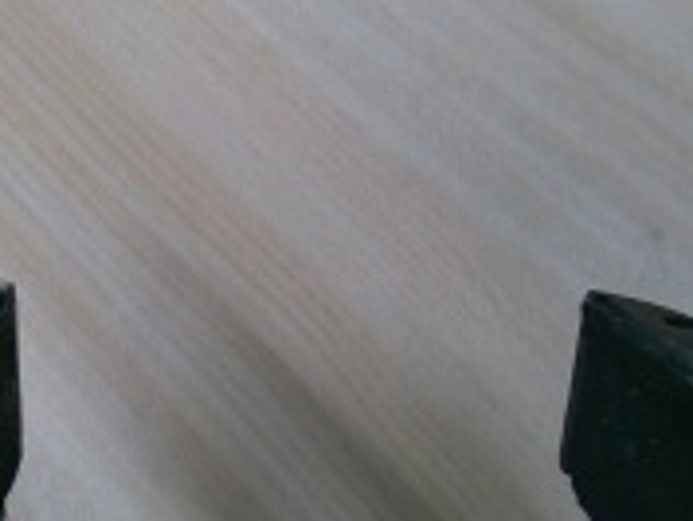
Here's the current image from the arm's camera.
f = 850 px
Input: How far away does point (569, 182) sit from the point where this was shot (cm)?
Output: 14.0 cm
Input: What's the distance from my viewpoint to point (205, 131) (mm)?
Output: 140 mm
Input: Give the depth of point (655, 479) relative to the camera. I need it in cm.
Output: 8.6 cm
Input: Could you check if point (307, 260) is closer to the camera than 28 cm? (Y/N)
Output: Y
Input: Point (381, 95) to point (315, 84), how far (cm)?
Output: 1.1 cm
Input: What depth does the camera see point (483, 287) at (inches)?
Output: 5.4 in
